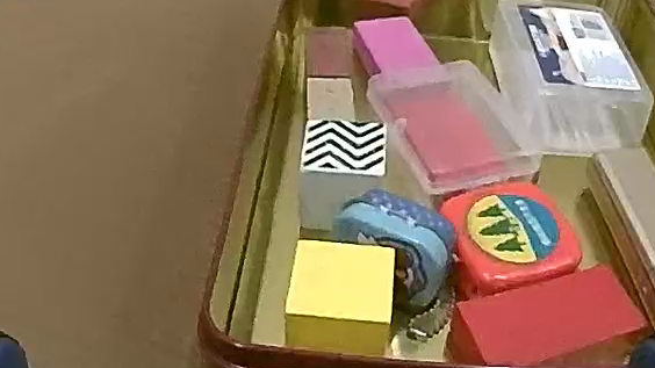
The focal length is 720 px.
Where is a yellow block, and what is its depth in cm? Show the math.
Pixel: (340, 296)
Edge pixels: (287, 293), (393, 303)
Size in the image = sqrt((393 - 287)^2 + (303 - 293)^2) = 106 px
Actual size: about 3.0 cm
Distance from the camera = focal length * actual size / size in the image = 720 * 3.0 / 106 = 20.4 cm
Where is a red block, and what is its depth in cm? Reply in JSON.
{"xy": [549, 319], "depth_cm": 20.7}
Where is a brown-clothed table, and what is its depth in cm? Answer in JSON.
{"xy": [56, 224], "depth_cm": 26.2}
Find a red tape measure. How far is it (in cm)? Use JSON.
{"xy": [511, 236], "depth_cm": 23.3}
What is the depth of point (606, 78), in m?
0.284
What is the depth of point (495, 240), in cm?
23.2
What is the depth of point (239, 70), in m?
0.350
